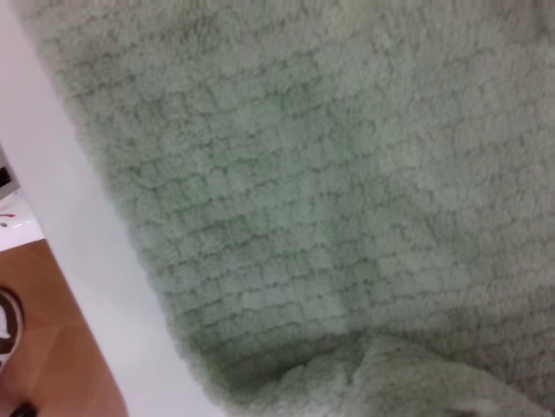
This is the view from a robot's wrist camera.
Operator: Could you check if the spot at pixel (315,77) is closer to the camera than 10 centimetres? Reply YES or NO.
Robot: NO
Operator: what is distance of the spot at pixel (315,307) to the camera
In cm, please. Round it. Don't use digits.
Robot: seventeen centimetres
Operator: Say which is more distant from the camera: the spot at pixel (347,29) or the spot at pixel (270,231).
Robot: the spot at pixel (270,231)
Operator: Find which of the spot at pixel (352,275) and the spot at pixel (127,41) lies farther from the camera.
Robot: the spot at pixel (352,275)
Operator: How far apart, point to point, are the spot at pixel (433,235) and the spot at pixel (127,41), in cm? Round it. Don't use digits.
Robot: ten centimetres
Operator: Could you estimate how far the spot at pixel (433,235) is from the camera, in cm? Round it. Don't use digits.
Robot: sixteen centimetres
